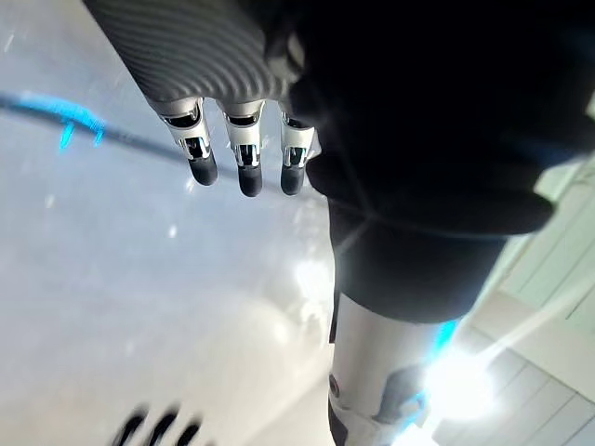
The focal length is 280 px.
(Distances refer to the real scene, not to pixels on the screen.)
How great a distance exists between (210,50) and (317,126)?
0.03 meters

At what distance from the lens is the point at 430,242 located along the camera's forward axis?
5.1cm

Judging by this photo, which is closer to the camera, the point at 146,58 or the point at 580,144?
the point at 580,144

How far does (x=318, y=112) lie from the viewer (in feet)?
0.22

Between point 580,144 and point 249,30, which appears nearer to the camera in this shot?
point 580,144

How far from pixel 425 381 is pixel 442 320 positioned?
3.8cm

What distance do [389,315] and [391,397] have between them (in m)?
0.02

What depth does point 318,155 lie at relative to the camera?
2.76 inches

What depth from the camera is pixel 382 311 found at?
0.06 m

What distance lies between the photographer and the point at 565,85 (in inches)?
1.53

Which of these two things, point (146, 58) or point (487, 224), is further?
point (146, 58)

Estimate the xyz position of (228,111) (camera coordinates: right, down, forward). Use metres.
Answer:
(-0.036, -0.056, 0.131)

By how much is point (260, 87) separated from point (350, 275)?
6.2 cm

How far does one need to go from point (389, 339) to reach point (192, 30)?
8.6cm

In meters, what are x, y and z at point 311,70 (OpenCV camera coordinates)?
(0.002, -0.037, 0.065)

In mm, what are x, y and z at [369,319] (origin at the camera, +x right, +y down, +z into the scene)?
(15, 21, 67)

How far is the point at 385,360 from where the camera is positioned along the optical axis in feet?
0.22

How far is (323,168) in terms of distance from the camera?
65mm

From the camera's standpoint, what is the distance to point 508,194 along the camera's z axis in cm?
4.4

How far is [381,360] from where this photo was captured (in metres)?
0.07

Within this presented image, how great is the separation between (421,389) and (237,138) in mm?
148
